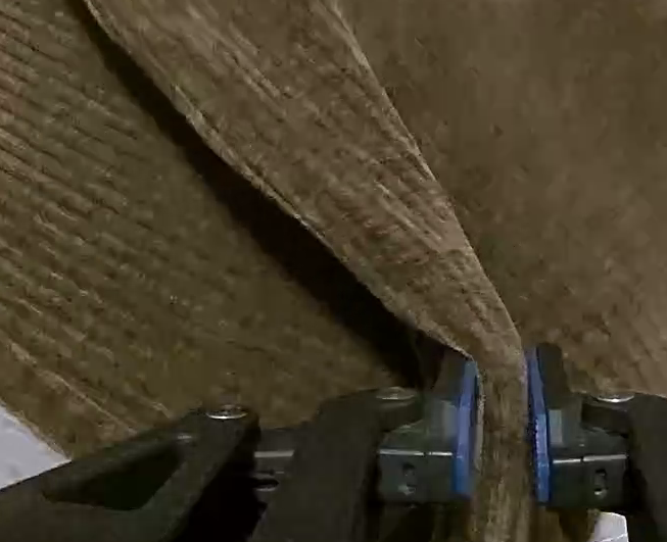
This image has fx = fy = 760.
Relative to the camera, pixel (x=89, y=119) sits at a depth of 20.8 cm.
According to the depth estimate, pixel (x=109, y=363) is 18.3 cm from the camera.
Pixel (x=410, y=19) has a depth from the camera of 21.2 cm.
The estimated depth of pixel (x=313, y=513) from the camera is 7.3 cm.
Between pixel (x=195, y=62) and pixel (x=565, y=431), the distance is 13.6 cm.
